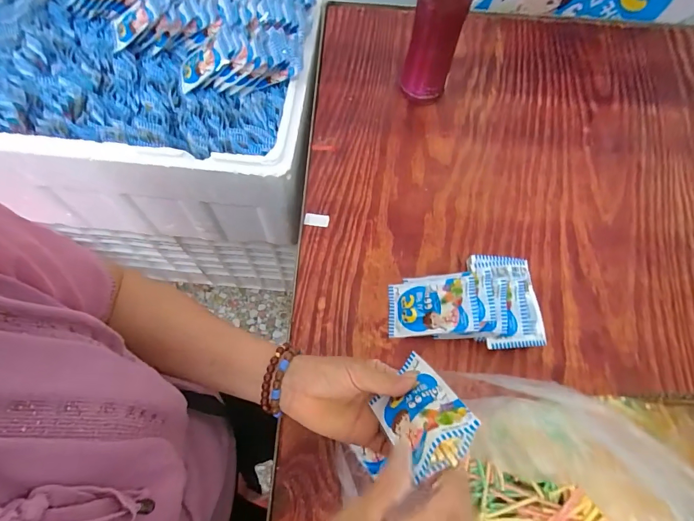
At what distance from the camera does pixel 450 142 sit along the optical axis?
55.9 centimetres

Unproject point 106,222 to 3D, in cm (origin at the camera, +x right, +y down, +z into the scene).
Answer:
(-42.9, -6.9, 67.0)

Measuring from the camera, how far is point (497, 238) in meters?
0.504

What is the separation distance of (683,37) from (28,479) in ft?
3.325

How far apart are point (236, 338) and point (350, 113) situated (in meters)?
0.390

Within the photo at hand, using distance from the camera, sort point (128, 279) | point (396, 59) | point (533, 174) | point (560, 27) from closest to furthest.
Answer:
point (128, 279) < point (533, 174) < point (396, 59) < point (560, 27)

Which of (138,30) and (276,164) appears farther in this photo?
(138,30)

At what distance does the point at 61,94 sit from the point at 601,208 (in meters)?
0.814

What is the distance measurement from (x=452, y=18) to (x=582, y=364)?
1.479 feet

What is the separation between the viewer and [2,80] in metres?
0.582

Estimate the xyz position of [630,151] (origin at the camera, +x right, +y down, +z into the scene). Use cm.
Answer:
(42.7, -16.4, 56.5)

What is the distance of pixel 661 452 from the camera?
0.284m

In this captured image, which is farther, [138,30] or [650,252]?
[138,30]

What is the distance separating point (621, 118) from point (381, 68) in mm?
390

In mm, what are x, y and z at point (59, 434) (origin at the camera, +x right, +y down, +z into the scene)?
(-152, 92, 199)

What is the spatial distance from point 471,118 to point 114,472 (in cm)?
59.7

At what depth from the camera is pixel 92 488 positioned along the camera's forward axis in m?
0.216

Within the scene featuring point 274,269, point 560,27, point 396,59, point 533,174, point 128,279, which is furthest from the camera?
point 274,269

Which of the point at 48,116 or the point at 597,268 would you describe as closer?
the point at 597,268

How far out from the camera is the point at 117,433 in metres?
0.228

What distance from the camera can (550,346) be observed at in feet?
1.460

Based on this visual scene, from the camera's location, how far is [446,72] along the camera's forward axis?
551 millimetres

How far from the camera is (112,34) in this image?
24.81 inches
